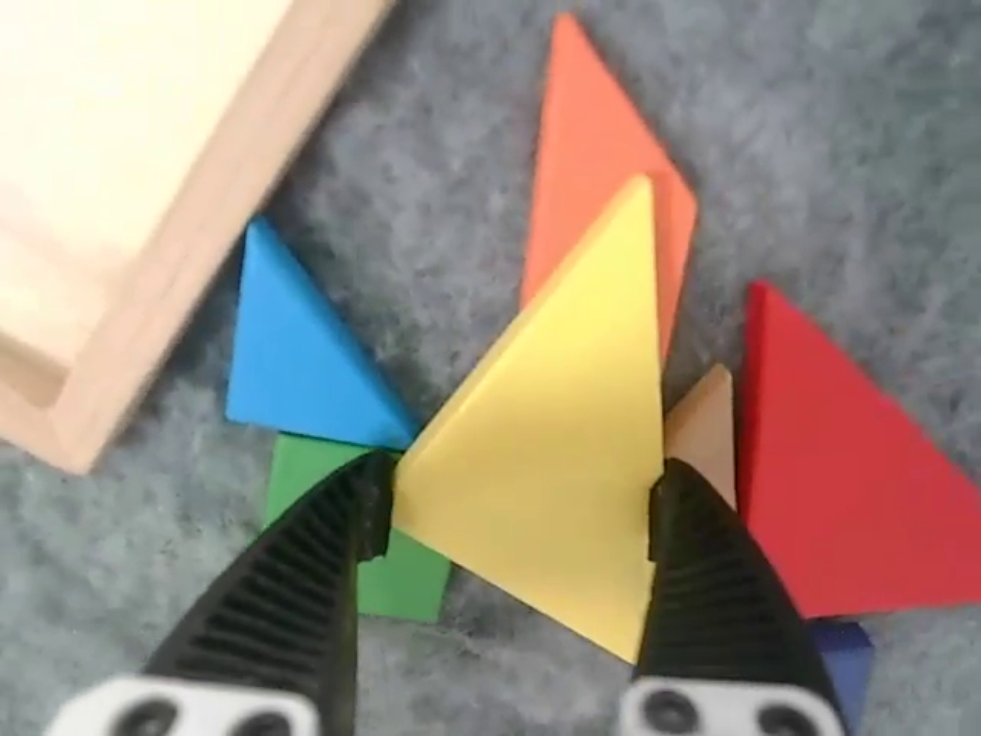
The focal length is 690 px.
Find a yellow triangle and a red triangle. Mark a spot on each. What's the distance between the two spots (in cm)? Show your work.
Yellow triangle: at (575, 370), depth ≈ 10.8 cm
Red triangle: at (843, 462), depth ≈ 12.2 cm
Gap in the image plane ≈ 5.1 cm
Depth gap = 12.2 - 10.8 = 1.4 cm
Distance = √(gap in the image plane² + depth gap²) = √(5.1² + 1.4²) = 5.3 cm
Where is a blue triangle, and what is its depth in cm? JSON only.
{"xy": [299, 361], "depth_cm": 11.3}
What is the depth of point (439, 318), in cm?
12.1
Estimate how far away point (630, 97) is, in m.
0.110
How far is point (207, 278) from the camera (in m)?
0.106
